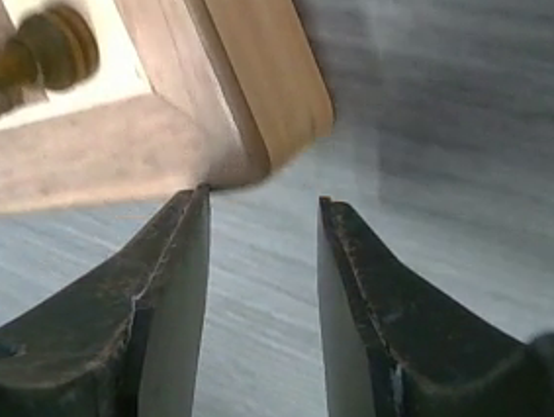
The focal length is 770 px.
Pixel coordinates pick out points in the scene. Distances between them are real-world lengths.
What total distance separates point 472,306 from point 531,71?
0.05m

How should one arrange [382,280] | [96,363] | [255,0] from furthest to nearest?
1. [255,0]
2. [382,280]
3. [96,363]

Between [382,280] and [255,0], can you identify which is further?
[255,0]

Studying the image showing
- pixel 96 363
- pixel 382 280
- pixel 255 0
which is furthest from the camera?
pixel 255 0

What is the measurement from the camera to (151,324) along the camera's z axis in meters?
0.09

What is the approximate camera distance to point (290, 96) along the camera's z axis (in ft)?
0.46

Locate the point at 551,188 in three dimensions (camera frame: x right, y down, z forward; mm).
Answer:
(47, -4, 131)

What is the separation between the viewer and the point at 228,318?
8.14 inches

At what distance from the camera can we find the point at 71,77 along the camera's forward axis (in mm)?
144

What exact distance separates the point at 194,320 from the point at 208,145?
3.3 centimetres

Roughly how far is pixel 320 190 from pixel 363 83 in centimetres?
2.9

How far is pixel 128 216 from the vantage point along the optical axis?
0.21 metres

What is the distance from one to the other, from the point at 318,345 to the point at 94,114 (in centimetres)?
7.8

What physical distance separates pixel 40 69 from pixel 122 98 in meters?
0.02

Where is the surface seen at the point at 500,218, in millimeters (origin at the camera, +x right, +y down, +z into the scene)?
(41, 2, 140)

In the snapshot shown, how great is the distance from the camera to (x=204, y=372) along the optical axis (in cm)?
22.7

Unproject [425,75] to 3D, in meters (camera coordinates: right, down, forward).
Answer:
(0.026, -0.024, 0.134)

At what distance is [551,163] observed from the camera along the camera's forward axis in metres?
0.13

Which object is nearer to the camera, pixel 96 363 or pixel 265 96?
pixel 96 363

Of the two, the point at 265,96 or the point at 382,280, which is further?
the point at 265,96

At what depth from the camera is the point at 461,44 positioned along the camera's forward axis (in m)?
0.13

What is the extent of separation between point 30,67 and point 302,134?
0.169 feet

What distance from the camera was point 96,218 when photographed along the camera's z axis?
22.3 cm
